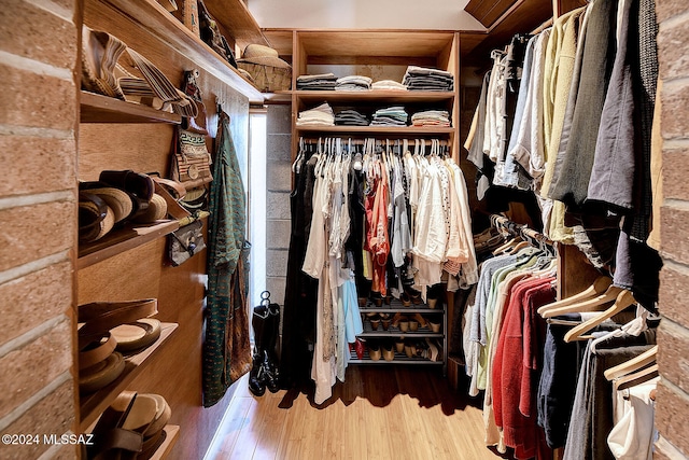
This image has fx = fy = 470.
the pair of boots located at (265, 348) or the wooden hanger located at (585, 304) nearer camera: the wooden hanger
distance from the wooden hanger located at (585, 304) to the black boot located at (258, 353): 161 centimeters
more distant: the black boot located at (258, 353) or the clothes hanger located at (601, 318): the black boot
